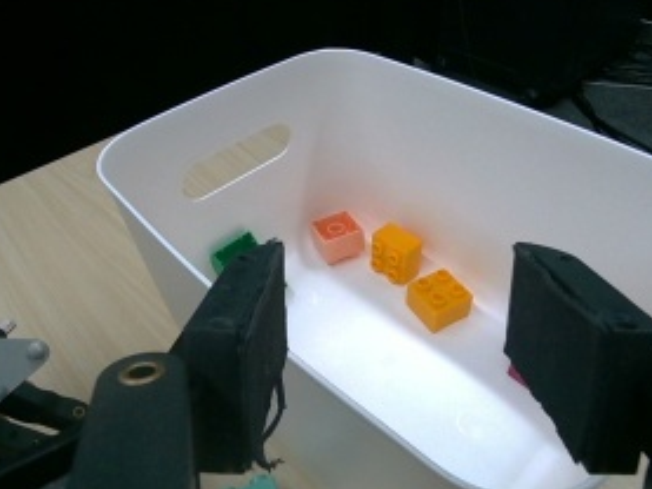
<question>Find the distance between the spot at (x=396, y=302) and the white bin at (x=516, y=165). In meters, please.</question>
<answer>0.128 meters</answer>
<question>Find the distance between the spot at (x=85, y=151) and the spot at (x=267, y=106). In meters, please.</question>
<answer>0.299 meters</answer>
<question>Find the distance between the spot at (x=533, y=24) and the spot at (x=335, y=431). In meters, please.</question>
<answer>1.719 meters</answer>
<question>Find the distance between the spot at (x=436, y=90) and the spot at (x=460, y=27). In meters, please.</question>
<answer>1.640 meters</answer>
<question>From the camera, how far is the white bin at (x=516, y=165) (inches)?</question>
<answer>11.1 inches</answer>
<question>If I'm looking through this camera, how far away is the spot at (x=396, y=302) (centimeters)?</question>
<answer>35.8 centimeters</answer>
